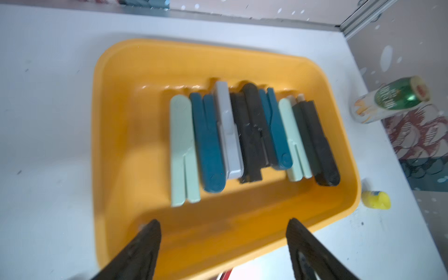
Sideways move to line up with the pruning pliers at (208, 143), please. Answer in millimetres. 21 mm left
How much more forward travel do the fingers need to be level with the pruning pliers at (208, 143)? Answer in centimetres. ~13.3 cm
